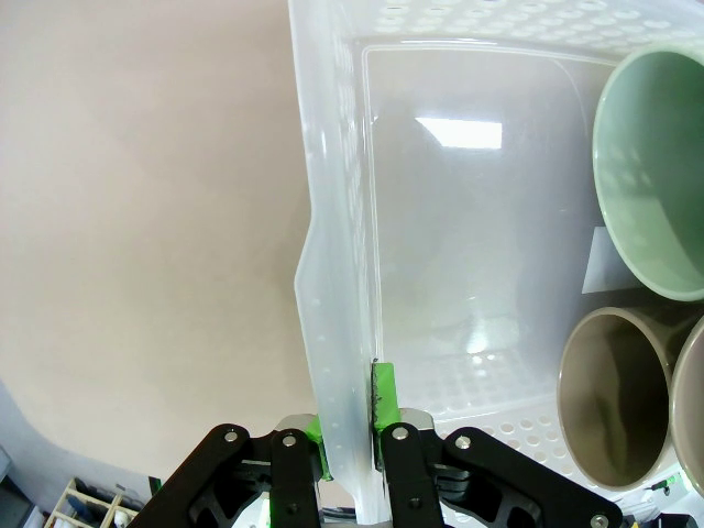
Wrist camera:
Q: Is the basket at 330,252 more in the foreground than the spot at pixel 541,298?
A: Yes.
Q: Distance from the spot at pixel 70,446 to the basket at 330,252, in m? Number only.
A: 0.427
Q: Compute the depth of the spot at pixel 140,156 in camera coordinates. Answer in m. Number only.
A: 0.178
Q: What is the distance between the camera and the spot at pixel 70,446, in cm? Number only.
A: 32.6
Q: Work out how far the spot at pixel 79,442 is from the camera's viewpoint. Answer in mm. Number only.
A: 318
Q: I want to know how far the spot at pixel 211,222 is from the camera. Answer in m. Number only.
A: 0.193
